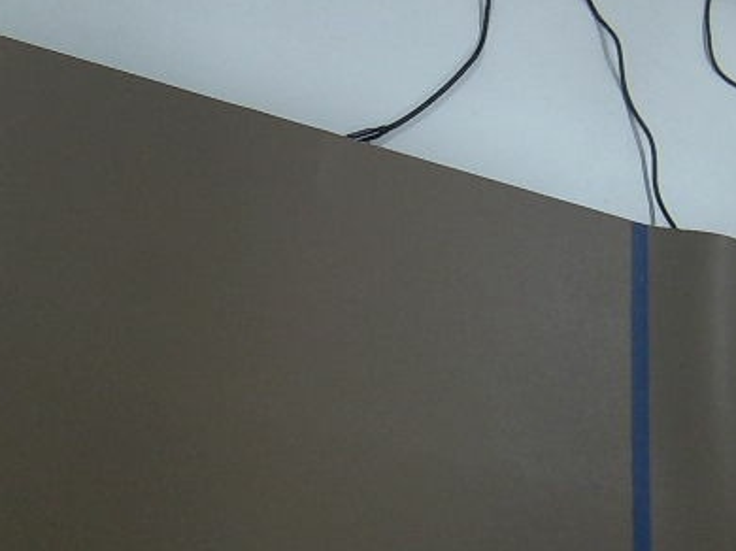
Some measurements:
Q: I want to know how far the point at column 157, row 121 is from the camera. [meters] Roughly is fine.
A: Looks like 0.45 meters.
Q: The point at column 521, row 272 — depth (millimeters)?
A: About 481 millimeters.
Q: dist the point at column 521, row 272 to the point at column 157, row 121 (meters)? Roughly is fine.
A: Somewhere around 0.21 meters.
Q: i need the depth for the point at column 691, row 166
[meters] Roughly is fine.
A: I'd estimate 0.70 meters.
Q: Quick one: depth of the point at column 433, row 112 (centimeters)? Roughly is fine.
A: Somewhere near 64 centimeters.
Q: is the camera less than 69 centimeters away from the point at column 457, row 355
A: yes
